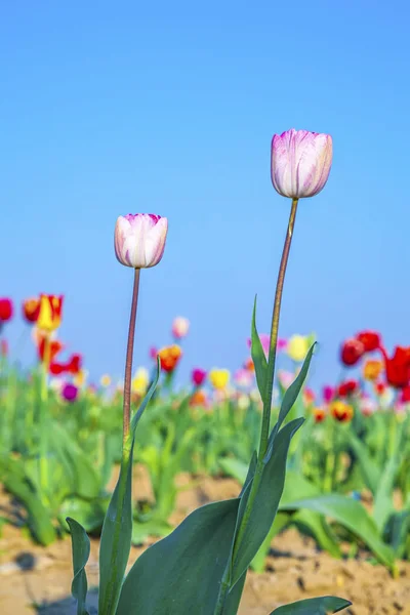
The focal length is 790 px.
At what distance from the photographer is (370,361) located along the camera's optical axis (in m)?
5.34

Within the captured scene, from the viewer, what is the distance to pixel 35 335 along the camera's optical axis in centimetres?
449

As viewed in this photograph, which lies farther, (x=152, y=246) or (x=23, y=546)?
(x=23, y=546)

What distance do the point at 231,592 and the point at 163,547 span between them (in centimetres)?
18

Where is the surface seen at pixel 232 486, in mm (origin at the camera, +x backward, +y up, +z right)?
(-5000, -1136, 172)

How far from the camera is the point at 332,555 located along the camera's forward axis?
3.47 meters

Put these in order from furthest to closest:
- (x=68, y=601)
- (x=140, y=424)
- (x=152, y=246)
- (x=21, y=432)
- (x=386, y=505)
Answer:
1. (x=21, y=432)
2. (x=140, y=424)
3. (x=386, y=505)
4. (x=68, y=601)
5. (x=152, y=246)

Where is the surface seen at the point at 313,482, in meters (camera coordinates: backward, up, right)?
(-4.39, -0.97, 0.60)

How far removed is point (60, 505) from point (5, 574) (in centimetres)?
57

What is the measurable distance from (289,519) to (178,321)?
2.69 metres

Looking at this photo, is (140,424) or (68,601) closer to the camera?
(68,601)

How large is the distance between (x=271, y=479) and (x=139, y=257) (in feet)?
1.71

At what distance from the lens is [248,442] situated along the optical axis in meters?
5.15

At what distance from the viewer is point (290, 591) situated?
301cm

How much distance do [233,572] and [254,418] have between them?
376cm

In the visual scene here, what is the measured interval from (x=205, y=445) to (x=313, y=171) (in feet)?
15.3

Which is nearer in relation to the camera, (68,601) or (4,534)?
(68,601)

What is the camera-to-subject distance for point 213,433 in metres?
5.52

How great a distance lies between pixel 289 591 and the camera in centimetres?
300

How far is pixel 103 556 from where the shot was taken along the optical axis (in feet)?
5.54

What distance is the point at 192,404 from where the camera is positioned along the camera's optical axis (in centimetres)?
686

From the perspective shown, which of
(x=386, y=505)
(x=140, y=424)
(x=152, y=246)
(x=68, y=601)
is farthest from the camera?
(x=140, y=424)

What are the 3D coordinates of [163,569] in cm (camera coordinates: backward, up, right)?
(-172, -57, -9)
